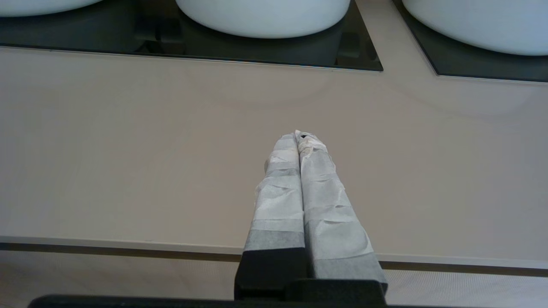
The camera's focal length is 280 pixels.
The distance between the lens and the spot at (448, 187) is 11 inches.
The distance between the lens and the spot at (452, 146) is 12 inches.
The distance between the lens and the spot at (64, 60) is 15 inches.
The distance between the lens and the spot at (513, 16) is 15 inches.
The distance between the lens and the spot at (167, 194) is 10 inches.
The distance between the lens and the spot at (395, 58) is 16 inches.
